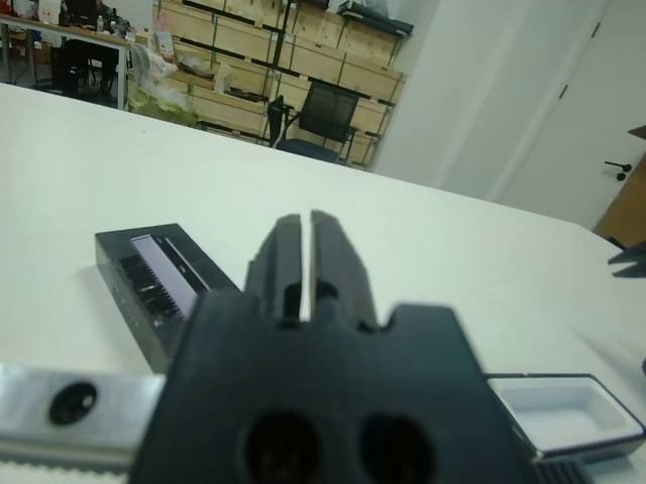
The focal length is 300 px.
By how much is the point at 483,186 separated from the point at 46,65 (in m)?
4.55

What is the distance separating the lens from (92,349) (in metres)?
0.15

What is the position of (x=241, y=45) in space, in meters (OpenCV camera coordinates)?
(-0.534, -1.662, 2.498)

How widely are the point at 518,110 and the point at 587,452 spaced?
10.408 ft

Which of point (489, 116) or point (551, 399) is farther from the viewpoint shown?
point (489, 116)

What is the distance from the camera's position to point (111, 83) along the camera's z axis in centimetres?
302.2

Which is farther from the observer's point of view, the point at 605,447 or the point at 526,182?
the point at 526,182

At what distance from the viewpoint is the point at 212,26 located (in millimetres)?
2420

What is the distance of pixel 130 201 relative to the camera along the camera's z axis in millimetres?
283

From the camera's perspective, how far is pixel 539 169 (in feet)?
8.28

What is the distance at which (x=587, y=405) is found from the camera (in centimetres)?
19.2

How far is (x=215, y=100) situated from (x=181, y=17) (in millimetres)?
716

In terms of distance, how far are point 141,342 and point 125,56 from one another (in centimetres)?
303.4

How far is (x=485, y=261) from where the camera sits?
0.40 meters

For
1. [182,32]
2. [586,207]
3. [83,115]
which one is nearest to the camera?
[83,115]

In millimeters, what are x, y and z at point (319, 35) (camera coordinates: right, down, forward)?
(120, -1775, 2538)

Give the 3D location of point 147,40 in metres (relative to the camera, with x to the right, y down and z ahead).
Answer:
(-1.351, -1.741, 2.533)

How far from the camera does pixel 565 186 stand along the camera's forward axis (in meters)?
2.28

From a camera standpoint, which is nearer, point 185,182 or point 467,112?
point 185,182

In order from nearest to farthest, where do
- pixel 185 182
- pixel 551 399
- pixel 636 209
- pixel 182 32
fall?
pixel 551 399
pixel 185 182
pixel 636 209
pixel 182 32

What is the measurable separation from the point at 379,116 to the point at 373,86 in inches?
9.79

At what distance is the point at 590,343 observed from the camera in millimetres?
287

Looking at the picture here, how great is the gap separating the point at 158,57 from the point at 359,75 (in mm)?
1594
